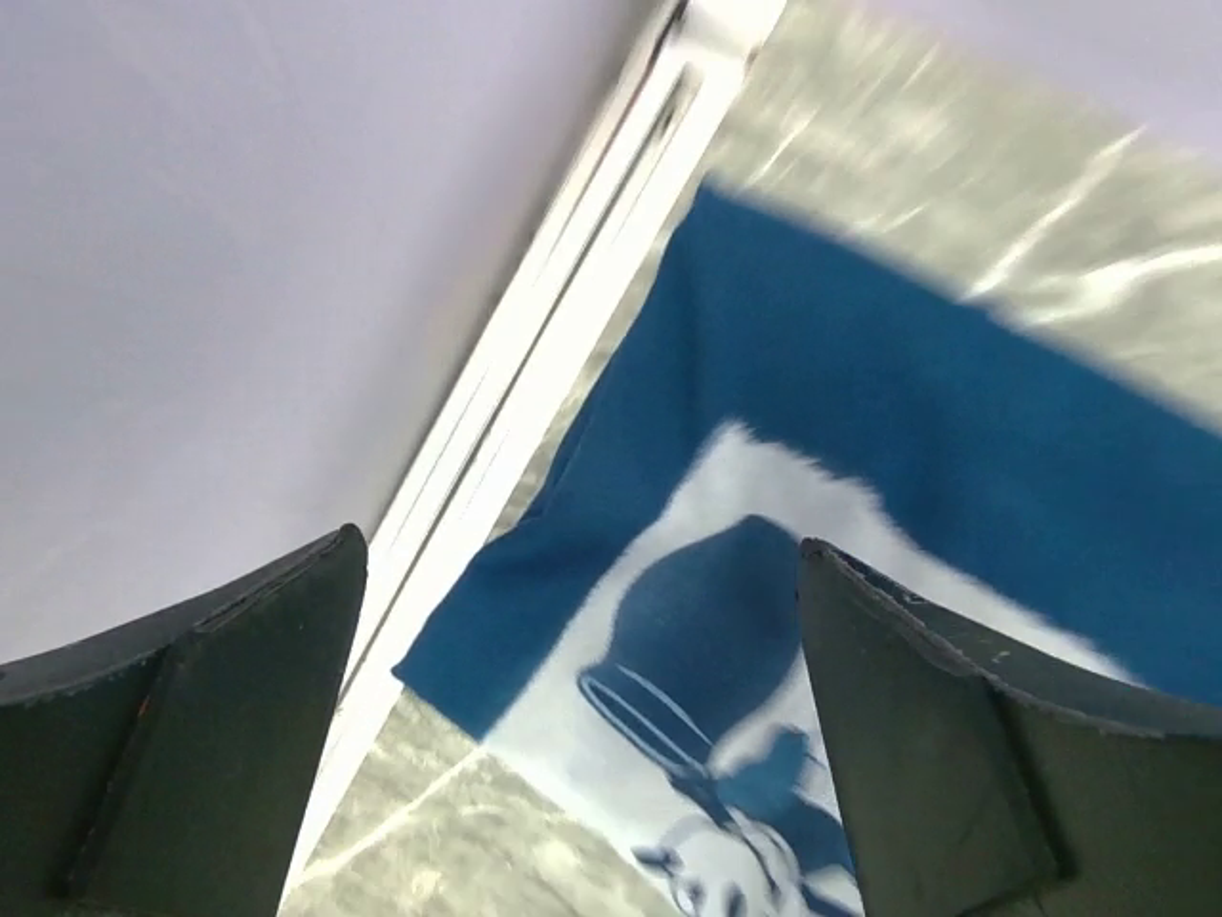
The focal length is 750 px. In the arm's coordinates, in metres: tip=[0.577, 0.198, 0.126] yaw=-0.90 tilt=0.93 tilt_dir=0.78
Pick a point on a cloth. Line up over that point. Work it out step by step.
Cloth: at (791, 392)
Where the gripper would land: (631, 531)
Error right in the picture: about 0.048 m
Error up in the picture: about 0.043 m
Picture right, in the arm's axes = (cos(yaw), sin(yaw)) = (cos(-0.90), sin(-0.90)) = (0.622, -0.783)
Picture up, in the arm's axes = (-sin(yaw), cos(yaw)) = (0.783, 0.622)
Move = error right * picture right + error up * picture up = 0.048 * (0.622, -0.783) + 0.043 * (0.783, 0.622) = (0.064, -0.011) m
New position = tip + move = (0.577, 0.198) + (0.064, -0.011) = (0.641, 0.187) m
Length of the move = sqrt(0.064^2 + (-0.011)^2) = 0.065 m
Lined up before moving (within 0.02 m)? 0.065 >= 0.02, so no
